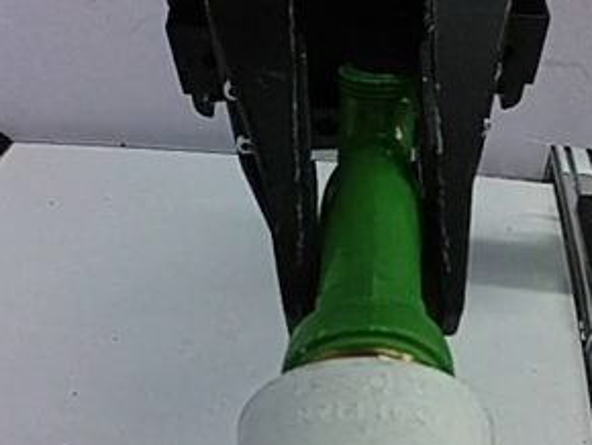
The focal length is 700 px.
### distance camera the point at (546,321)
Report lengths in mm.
Somewhere near 622 mm.

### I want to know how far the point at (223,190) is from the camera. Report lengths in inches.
Maybe 31.3 in.

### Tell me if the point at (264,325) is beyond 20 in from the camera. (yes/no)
yes

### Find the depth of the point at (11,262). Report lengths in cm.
71.2 cm.

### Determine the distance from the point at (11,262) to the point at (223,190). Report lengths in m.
0.253 m

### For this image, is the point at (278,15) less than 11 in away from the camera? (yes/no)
yes

